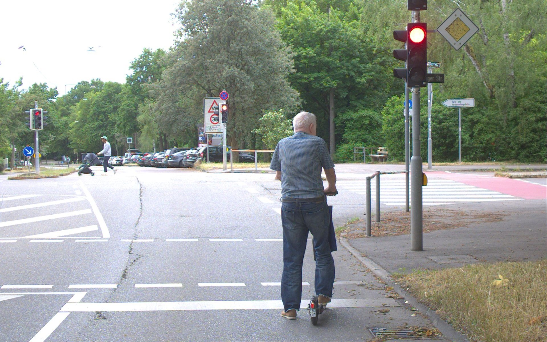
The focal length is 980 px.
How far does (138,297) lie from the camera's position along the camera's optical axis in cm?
995

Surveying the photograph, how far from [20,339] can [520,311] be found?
13.0 feet

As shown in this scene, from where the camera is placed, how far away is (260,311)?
912 cm

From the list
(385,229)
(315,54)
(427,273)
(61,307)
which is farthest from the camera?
(315,54)

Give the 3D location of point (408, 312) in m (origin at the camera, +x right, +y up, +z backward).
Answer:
(1.28, -1.35, -9.18)

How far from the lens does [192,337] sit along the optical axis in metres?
7.89

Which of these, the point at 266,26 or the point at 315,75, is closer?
the point at 266,26

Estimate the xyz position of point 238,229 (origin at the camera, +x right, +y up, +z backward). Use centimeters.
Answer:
(-60, -110, -1740)

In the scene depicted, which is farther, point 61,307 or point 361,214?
point 361,214

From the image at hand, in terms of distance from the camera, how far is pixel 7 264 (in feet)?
41.0

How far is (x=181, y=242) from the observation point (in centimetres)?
1536

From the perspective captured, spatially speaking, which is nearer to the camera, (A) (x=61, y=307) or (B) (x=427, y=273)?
(A) (x=61, y=307)

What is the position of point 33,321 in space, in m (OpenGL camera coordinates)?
(-2.08, -1.33, -8.54)

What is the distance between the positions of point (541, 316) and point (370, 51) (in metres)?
56.5

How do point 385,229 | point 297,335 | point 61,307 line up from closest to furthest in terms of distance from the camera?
point 297,335 < point 61,307 < point 385,229

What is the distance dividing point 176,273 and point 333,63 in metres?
50.7

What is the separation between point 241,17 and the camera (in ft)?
170

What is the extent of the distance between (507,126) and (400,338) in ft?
124

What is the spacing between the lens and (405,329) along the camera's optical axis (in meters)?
8.39

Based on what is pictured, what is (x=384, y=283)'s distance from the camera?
11.0 m

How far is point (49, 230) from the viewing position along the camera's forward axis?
17.1m

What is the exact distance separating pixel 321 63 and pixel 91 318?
53422 millimetres

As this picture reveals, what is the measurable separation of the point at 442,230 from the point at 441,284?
746cm
